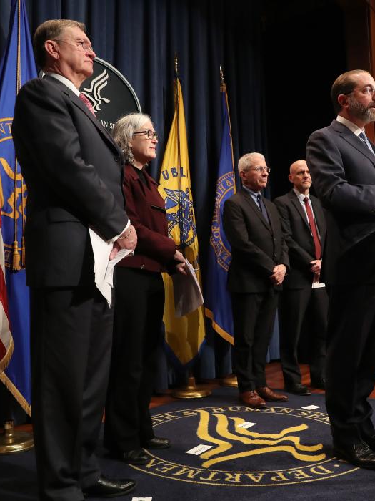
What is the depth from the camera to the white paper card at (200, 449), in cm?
240.6
